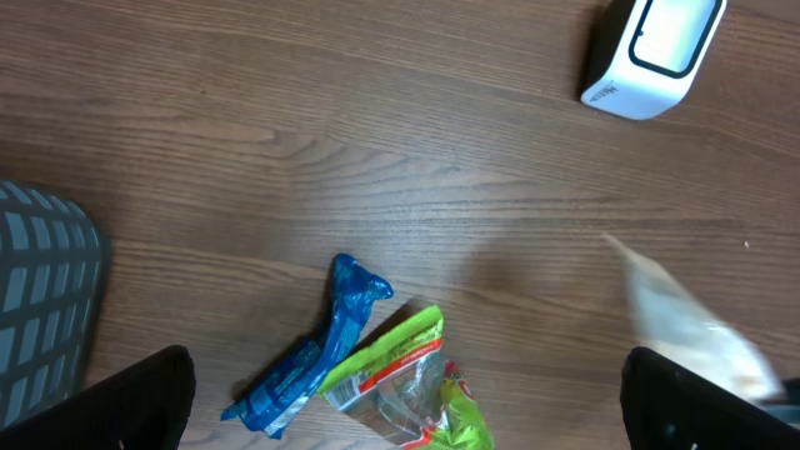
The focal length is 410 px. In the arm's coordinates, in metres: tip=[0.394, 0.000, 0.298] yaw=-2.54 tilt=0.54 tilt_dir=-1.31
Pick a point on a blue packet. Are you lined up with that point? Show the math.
Blue packet: pixel (270, 404)
Where the gripper would land: (340, 277)
Offset right in the image: about -0.058 m
Offset up in the image: about -0.107 m
Image right, in the arm's axes = (cos(yaw), sin(yaw)) = (cos(-2.54), sin(-2.54)) = (-0.824, -0.566)
Image up, in the arm's axes = (-sin(yaw), cos(yaw)) = (0.566, -0.824)
Move = offset right * image right + offset up * image up = -0.058 * (-0.824, -0.566) + (-0.107) * (0.566, -0.824) = (-0.013, 0.121) m
Target = tip + move = (0.394, 0.000) + (-0.013, 0.121) = (0.381, 0.121) m
Length of the move = sqrt((-0.013)^2 + 0.121^2) = 0.122 m
Lined up (within 0.02 m)? 0.122 >= 0.02, so no
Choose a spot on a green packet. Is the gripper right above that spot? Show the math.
Green packet: pixel (395, 386)
Where the gripper would land: (340, 277)
Offset right in the image: about 0.046 m
Offset up in the image: about -0.091 m
Image right, in the arm's axes = (cos(yaw), sin(yaw)) = (cos(-2.54), sin(-2.54)) = (-0.824, -0.566)
Image up, in the arm's axes = (-sin(yaw), cos(yaw)) = (0.566, -0.824)
Move = offset right * image right + offset up * image up = 0.046 * (-0.824, -0.566) + (-0.091) * (0.566, -0.824) = (-0.089, 0.049) m
Target = tip + move = (0.394, 0.000) + (-0.089, 0.049) = (0.305, 0.049) m
Length of the move = sqrt((-0.089)^2 + 0.049^2) = 0.102 m
Lined up (within 0.02 m)? 0.102 >= 0.02, so no
